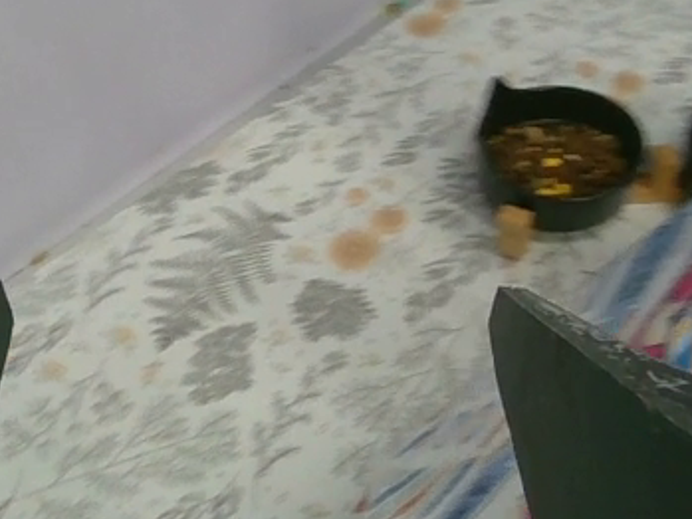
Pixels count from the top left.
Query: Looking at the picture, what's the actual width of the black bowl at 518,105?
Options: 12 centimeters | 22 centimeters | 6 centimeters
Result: 12 centimeters
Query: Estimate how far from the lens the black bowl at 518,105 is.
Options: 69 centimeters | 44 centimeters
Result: 69 centimeters
